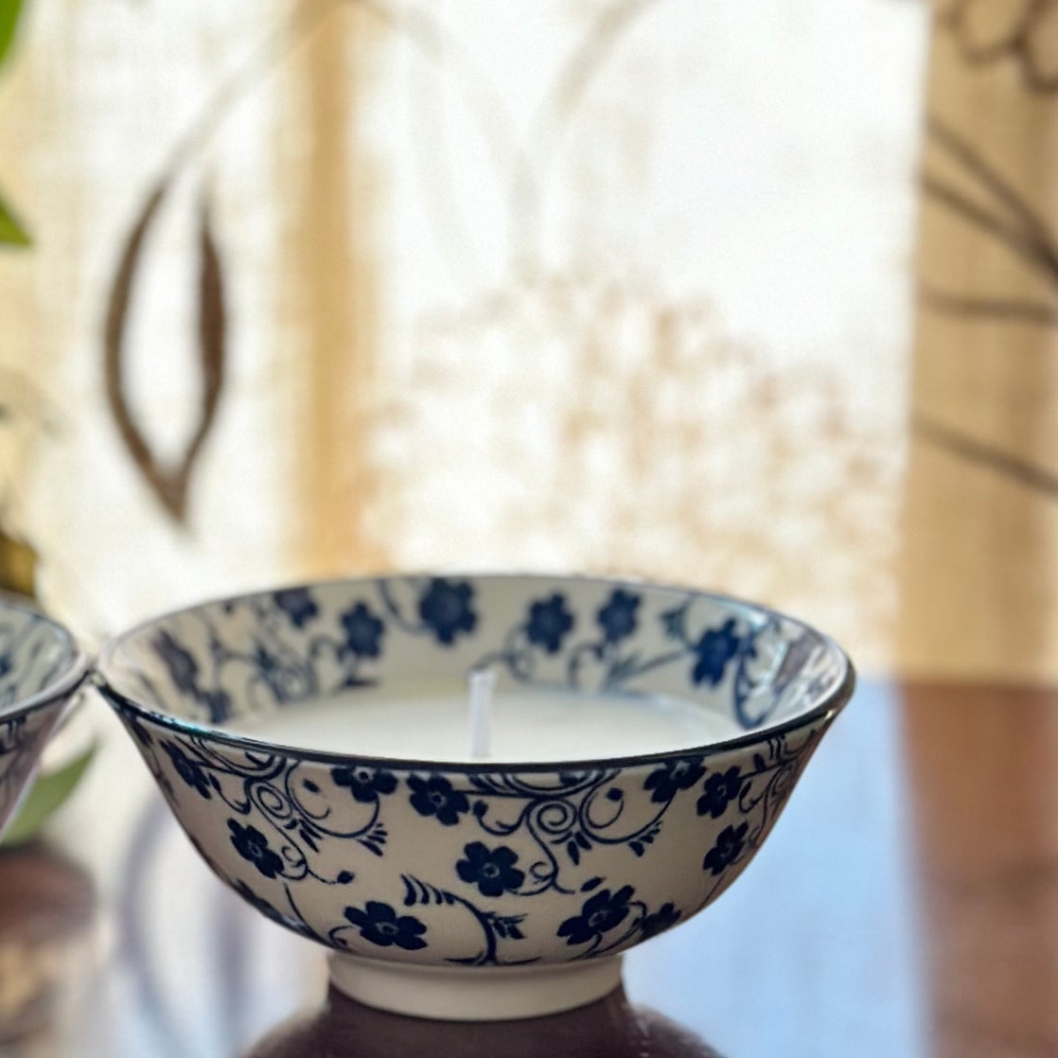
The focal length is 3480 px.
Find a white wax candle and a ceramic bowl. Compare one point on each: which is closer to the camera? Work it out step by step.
White wax candle: pixel (504, 723), depth ≈ 56.8 cm
Ceramic bowl: pixel (464, 825), depth ≈ 49.6 cm
Comparison: 49.6 < 56.8
Closer: ceramic bowl
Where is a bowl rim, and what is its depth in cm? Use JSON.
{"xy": [458, 766], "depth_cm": 49.2}
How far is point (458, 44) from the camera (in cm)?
85.1
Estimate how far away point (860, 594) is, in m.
0.844
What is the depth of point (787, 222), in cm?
83.6
